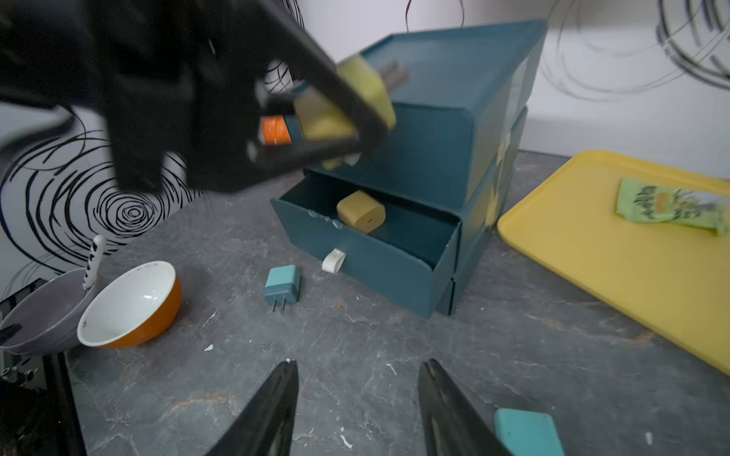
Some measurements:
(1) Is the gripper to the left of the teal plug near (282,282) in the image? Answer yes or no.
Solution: no
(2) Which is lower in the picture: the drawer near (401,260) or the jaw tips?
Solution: the jaw tips
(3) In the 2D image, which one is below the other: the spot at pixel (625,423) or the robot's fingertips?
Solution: the spot at pixel (625,423)
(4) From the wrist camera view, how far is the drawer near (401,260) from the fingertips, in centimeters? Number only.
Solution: 10.4
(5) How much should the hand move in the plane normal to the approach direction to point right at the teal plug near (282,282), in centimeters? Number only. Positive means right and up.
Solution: -10.3, -12.8
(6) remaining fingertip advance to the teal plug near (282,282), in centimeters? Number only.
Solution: 21.3
